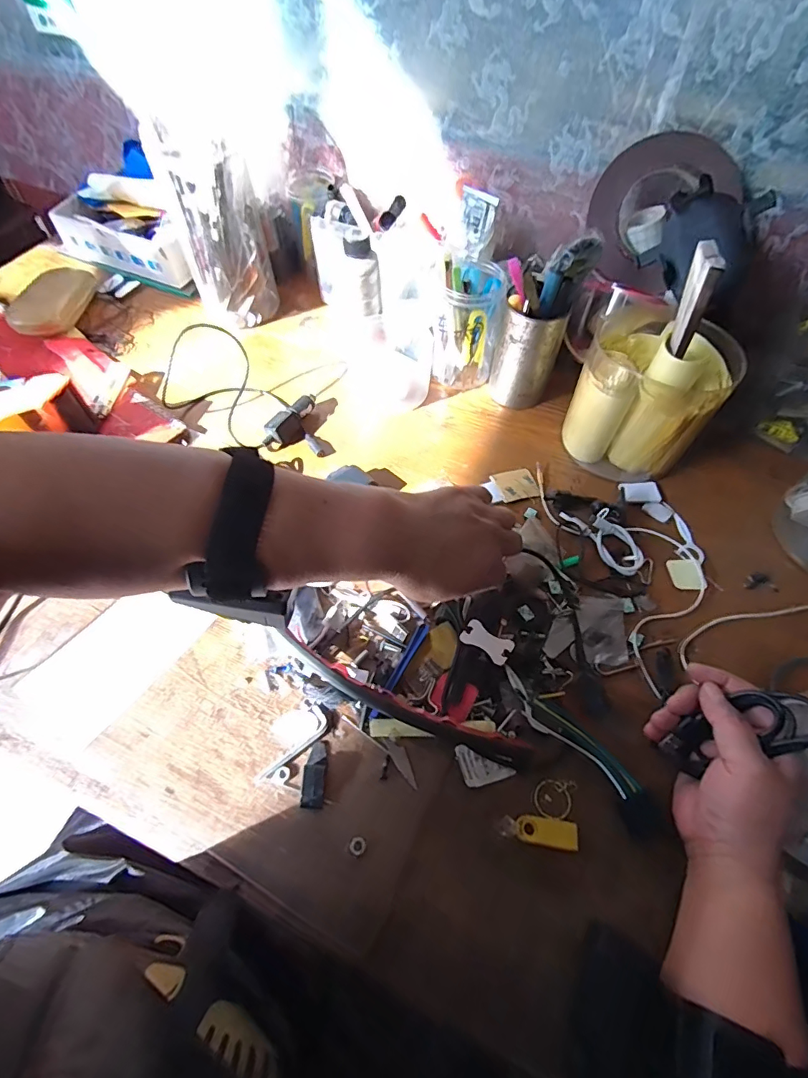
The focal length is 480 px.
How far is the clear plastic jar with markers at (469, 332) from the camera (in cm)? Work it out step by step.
Opposite edges: (479, 260), (457, 391)
True size ~ 14.8 cm
Apparent size = sqrt((479 - 457)**2 + (391 - 260)**2) = 133 px
Depth = focal length * true size / apparent size = 480 * 14.8 / 133 = 53.4 cm
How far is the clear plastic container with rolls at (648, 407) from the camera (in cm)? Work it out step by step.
Opposite edges: (667, 305), (594, 474)
True size ~ 18.7 cm
Apparent size = sqrt((667 - 594)**2 + (474 - 305)**2) = 184 px
Depth = focal length * true size / apparent size = 480 * 18.7 / 184 = 48.8 cm
